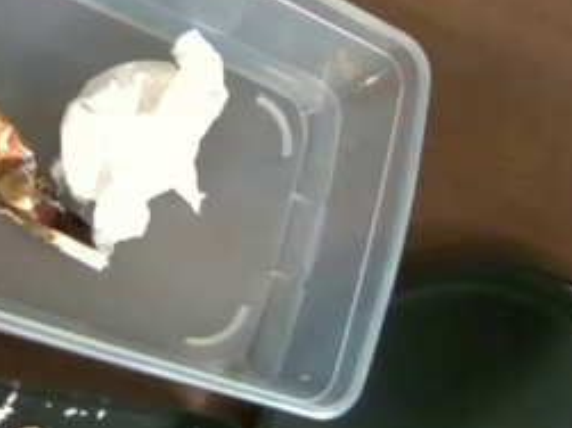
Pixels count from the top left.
Pixel 402,83 has a depth from the camera of 369 millimeters.
Pixel 283,244 has a depth from the camera of 430 millimeters.
Pixel 443,3 has a depth from the camera of 513 millimeters.
Pixel 288,53 has a depth from the camera of 415 millimeters.
Pixel 272,290 has a depth from the camera of 423 millimeters.
Pixel 536,365 has a depth from the camera of 506 millimeters.
